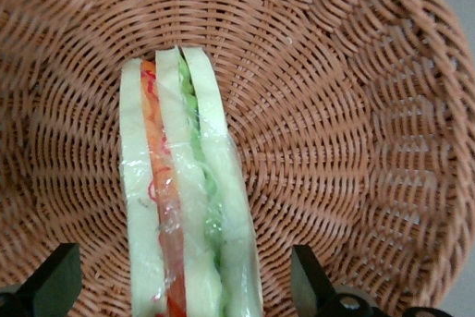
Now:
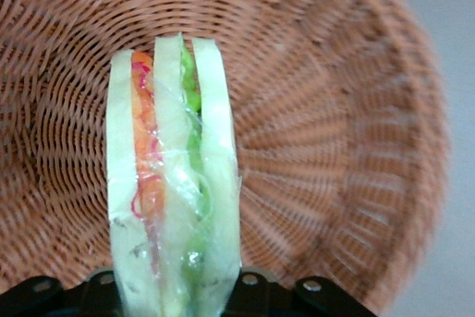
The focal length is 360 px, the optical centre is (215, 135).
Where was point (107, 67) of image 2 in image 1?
[104, 75]
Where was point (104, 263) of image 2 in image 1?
[113, 288]
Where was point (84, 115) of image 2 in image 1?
[82, 129]
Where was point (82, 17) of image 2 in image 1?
[73, 22]
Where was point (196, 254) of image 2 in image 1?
moved
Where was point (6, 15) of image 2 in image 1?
out of view
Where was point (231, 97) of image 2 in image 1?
[239, 98]
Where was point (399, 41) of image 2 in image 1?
[423, 21]
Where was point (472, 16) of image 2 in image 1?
out of view
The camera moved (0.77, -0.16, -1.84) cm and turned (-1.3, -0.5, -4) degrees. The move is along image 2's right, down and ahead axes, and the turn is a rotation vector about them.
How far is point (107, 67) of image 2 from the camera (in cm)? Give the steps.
Same point in image 1: (104, 75)
Lens distortion: small
With the camera's turn undone = (104, 75) rotated by (1.3, 0.5, 4) degrees = (112, 59)
Parallax in y = 59 - 67 = -8 px, too small to triangulate
Estimated depth: about 23.3 cm
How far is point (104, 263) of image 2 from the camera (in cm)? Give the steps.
Same point in image 1: (113, 288)
Lens distortion: small
With the camera's turn undone = (113, 288) rotated by (1.3, 0.5, 4) degrees = (107, 271)
Parallax in y = 271 - 263 = 8 px, too small to triangulate
Estimated depth: about 25.7 cm
